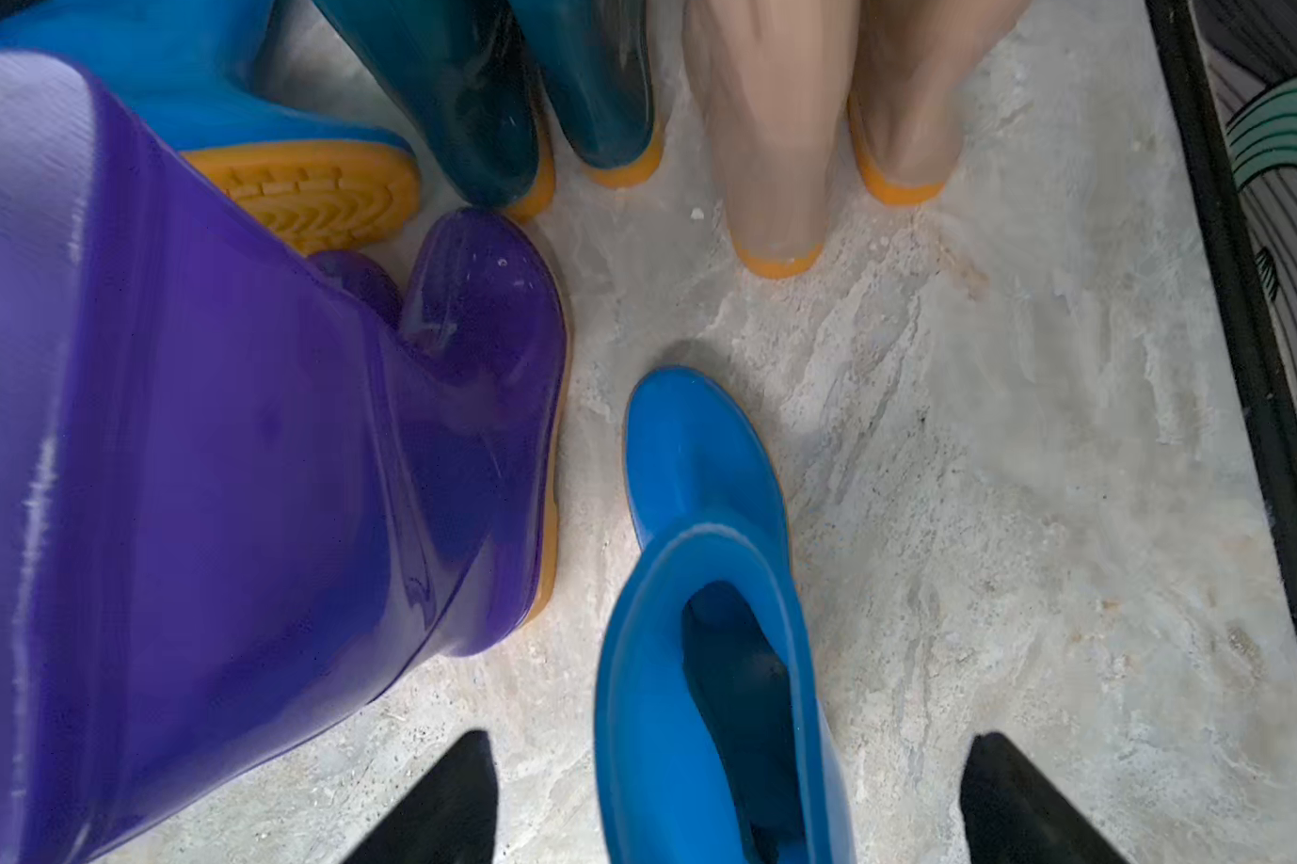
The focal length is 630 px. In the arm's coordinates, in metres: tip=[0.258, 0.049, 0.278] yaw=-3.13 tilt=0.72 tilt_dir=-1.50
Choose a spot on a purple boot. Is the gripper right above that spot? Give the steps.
Purple boot: at (186, 495)
Going straight down, the gripper lands at: (747, 636)
Offset right in the image ≈ -0.123 m
Offset up in the image ≈ 0.042 m
Image right, in the arm's axes = (cos(yaw), sin(yaw)) = (cos(-3.13), sin(-3.13)) = (-1.000, -0.012)
Image up, in the arm's axes = (-sin(yaw), cos(yaw)) = (0.012, -1.000)
Move = offset right × image right + offset up × image up = -0.123 × (-1.000, -0.012) + 0.042 × (0.012, -1.000) = (0.124, -0.041) m
Target = tip + move = (0.258, 0.049) + (0.124, -0.041) = (0.382, 0.008) m
Length of the move = √(0.124² + (-0.041)²) = 0.131 m
Lined up (within 0.02 m)? 0.131 ≥ 0.02, so no
